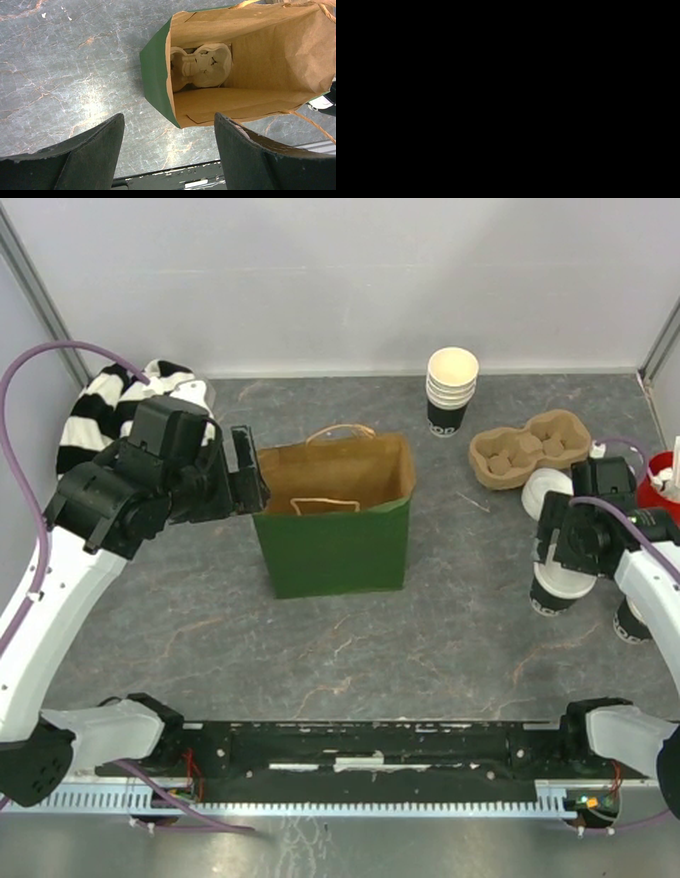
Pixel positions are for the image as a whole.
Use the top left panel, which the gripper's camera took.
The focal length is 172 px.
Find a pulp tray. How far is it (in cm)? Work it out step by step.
Location: (202, 65)
Edges: (199, 47), (203, 87)
Size in pixels = √((203 − 199)² + (87 − 47)²) = 40 px
True size ≈ 10.0 cm
Distance from the camera = focal length × true size / size in pixels = 172 × 10.0 / 40 = 43.0 cm
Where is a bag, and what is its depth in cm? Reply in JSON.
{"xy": [257, 59], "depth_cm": 34.0}
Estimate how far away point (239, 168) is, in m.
0.094
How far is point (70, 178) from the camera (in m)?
0.069
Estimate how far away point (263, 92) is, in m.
0.317
